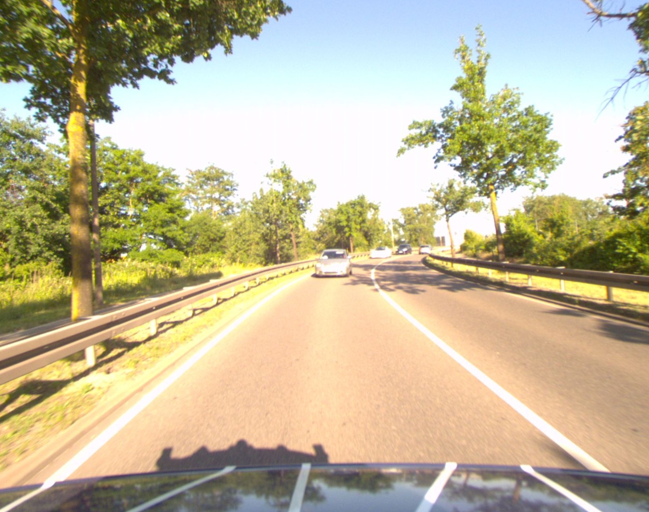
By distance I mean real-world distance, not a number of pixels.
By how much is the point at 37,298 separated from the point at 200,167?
42926 millimetres

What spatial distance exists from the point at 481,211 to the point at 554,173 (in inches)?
385

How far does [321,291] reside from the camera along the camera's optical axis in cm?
1565

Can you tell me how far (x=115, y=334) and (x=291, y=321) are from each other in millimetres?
4584

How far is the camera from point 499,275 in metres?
18.1

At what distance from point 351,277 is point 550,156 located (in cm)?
1058

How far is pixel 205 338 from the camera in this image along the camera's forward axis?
306 inches

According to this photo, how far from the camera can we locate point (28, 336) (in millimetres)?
8880

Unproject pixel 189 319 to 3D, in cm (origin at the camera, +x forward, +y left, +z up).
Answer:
(934, 299, -140)

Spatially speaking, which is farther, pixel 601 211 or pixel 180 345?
pixel 601 211

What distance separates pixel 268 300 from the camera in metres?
13.3

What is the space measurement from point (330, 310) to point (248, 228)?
30.1 metres

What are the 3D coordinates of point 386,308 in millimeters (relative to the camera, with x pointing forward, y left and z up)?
(11115, -1577, -1355)

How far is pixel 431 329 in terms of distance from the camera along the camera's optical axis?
8.41 metres

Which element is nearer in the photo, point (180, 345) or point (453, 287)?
point (180, 345)

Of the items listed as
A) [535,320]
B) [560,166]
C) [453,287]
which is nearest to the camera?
[535,320]

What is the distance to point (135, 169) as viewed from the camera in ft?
102

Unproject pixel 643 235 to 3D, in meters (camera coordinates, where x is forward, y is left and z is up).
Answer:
(14.68, -10.55, 0.68)

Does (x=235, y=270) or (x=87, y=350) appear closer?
(x=87, y=350)

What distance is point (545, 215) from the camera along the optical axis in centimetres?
3214

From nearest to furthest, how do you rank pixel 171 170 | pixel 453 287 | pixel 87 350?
pixel 87 350 → pixel 453 287 → pixel 171 170

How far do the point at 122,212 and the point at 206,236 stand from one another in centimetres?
1058

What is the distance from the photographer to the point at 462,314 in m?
10.2
